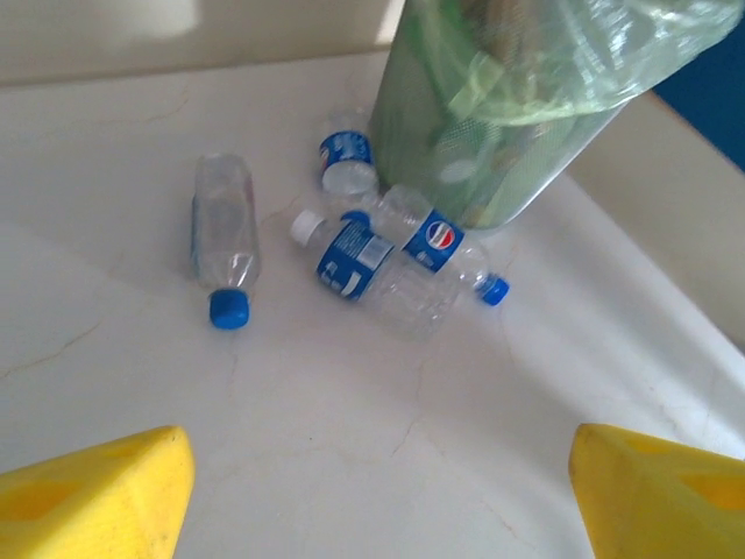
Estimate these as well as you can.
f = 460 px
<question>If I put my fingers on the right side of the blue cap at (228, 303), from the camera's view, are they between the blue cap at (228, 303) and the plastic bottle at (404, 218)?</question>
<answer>yes</answer>
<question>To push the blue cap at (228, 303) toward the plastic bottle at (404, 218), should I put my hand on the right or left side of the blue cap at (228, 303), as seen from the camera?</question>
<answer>left</answer>
